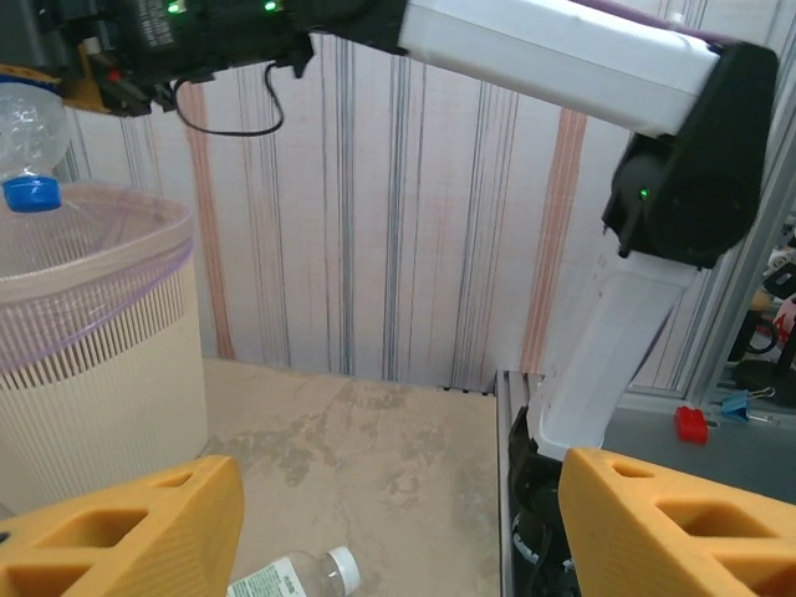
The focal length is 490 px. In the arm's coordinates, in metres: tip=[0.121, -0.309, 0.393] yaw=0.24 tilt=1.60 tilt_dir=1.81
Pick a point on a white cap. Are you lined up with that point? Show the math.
White cap: pixel (341, 554)
Spot straight below the gripper: below the image
Offset right in the image ≈ -0.043 m
Offset up in the image ≈ 0.233 m
Image right, in the arm's axes = (cos(yaw), sin(yaw)) = (cos(0.24), sin(0.24)) = (0.971, 0.238)
Image up, in the arm's axes = (-sin(yaw), cos(yaw)) = (-0.238, 0.971)
Move = offset right · image right + offset up · image up = -0.043 · (0.971, 0.238) + 0.233 · (-0.238, 0.971) = (-0.097, 0.216) m
New position = tip + move = (0.121, -0.309) + (-0.097, 0.216) = (0.024, -0.093) m
Distance to move = √((-0.097)² + 0.216²) = 0.237 m
Lined up (within 0.02 m)? 0.237 ≥ 0.02, so no
